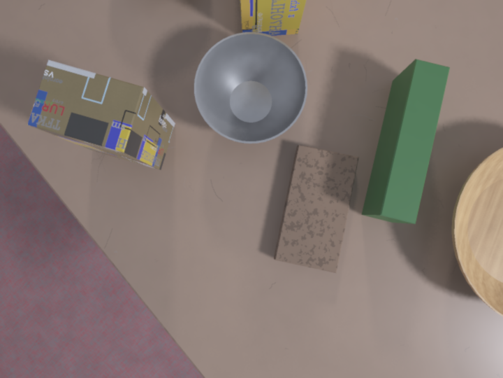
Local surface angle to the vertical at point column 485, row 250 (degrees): 90
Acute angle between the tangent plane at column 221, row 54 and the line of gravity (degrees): 25
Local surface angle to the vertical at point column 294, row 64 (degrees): 17
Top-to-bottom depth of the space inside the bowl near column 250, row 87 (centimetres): 4
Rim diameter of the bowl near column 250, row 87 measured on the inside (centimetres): 8
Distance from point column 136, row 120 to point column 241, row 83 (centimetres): 12
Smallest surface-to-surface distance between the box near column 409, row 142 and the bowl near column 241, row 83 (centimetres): 7
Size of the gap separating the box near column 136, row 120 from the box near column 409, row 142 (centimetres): 17
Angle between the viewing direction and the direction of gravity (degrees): 4
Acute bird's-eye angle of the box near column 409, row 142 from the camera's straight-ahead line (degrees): 15
